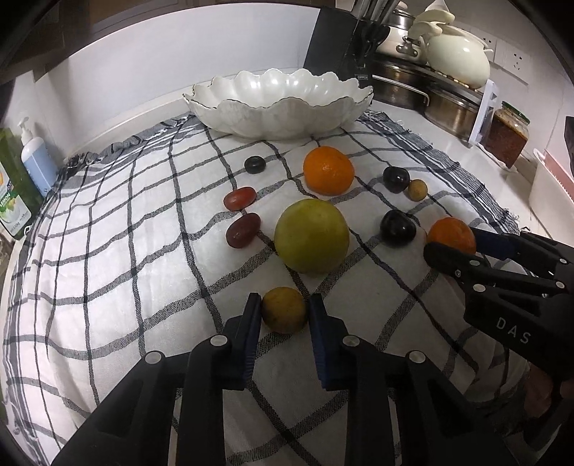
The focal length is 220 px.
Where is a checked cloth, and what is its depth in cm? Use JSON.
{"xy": [125, 251], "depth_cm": 16.2}
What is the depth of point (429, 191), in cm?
20.5
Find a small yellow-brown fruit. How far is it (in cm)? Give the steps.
Location: (283, 310)
Edge pixels: (283, 286), (285, 334)
Apparent size = √((285 - 283)² + (334 - 286)²) = 48 px
Physical size ≈ 2.6 cm
Depth = focal length · physical size / apparent size = 220 · 2.6 / 48 = 11.9 cm
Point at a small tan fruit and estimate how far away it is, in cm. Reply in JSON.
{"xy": [417, 189], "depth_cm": 18.5}
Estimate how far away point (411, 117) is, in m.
0.379
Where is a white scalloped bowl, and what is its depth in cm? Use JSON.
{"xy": [280, 103], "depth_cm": 18.4}
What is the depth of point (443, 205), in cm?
19.1
